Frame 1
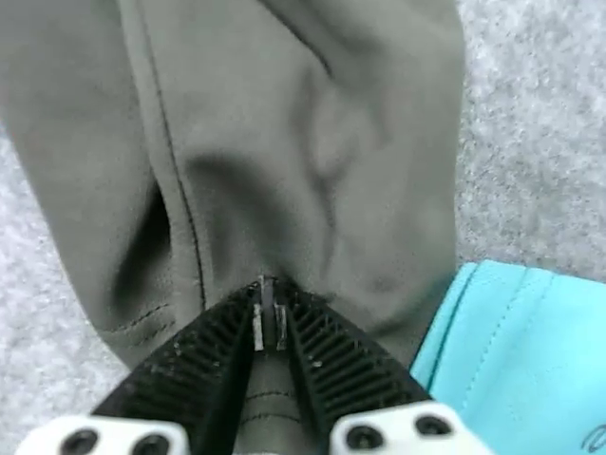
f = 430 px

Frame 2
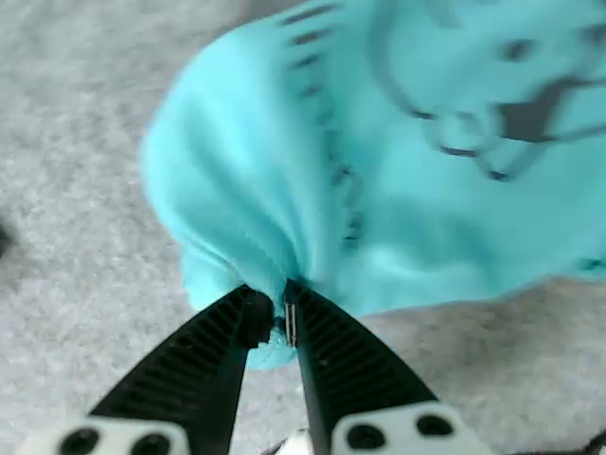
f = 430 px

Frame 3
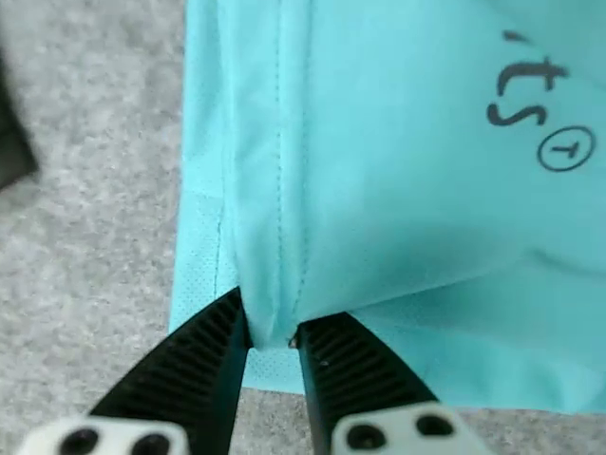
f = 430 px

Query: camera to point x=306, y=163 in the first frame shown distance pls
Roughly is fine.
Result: 0.13m
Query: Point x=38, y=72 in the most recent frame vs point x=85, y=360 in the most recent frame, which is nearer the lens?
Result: point x=38, y=72 in the most recent frame
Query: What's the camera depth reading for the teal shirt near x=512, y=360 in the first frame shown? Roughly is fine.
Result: 0.13m
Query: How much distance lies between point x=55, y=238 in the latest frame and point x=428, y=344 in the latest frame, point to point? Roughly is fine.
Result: 0.12m
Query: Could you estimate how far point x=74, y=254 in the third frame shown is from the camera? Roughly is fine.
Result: 0.14m
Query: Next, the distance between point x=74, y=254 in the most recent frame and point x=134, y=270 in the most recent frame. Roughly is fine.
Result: 0.02m
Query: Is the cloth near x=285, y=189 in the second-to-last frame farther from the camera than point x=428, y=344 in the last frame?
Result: yes
